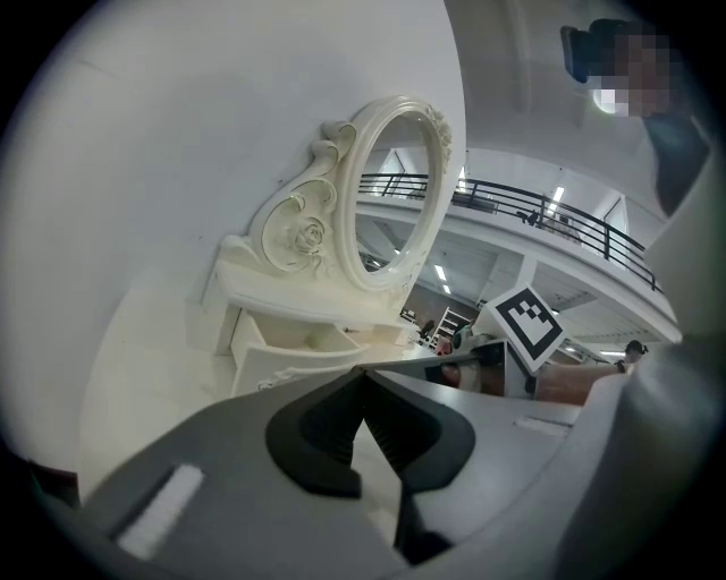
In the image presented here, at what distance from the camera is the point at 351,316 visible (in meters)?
0.300

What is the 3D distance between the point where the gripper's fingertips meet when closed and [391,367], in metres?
0.033

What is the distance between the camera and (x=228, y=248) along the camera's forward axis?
0.214m

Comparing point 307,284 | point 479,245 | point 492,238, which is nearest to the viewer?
point 307,284

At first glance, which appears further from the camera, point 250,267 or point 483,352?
point 250,267

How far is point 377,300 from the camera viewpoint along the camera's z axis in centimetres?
61.4

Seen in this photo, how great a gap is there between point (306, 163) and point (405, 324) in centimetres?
58.0

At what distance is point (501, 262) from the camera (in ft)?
8.744

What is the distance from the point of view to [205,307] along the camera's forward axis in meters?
0.218

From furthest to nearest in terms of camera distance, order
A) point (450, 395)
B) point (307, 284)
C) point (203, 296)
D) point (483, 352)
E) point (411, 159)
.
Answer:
point (411, 159) > point (307, 284) > point (203, 296) > point (483, 352) > point (450, 395)

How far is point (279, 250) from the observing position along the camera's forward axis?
0.278 m

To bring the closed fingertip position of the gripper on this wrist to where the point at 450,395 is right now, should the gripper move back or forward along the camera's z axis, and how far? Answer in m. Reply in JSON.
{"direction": "back", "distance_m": 0.043}

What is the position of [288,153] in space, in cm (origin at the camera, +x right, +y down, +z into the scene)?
(-12.9, -24.2, 24.3)

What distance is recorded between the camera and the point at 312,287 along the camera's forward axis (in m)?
0.366

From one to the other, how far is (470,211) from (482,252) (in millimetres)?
825

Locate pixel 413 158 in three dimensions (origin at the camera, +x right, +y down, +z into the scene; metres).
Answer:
(1.292, -3.283, 3.558)

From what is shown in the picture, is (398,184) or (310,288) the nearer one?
(310,288)

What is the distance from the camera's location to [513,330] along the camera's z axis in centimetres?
10.4

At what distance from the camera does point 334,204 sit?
0.314 meters

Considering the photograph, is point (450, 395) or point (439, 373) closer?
point (450, 395)

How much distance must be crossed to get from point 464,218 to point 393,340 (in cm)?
288.6

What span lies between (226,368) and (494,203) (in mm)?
3955

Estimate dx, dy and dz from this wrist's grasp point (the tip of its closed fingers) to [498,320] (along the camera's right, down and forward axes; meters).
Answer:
(0.098, -0.029, 0.001)

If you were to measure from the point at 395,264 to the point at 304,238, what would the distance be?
1.439 feet

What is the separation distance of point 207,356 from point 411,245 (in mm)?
716

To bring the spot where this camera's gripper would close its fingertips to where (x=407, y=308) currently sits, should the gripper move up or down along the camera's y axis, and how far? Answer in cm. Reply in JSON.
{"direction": "down", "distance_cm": 67.7}

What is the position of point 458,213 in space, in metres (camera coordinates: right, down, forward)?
(1.688, -1.319, 2.600)
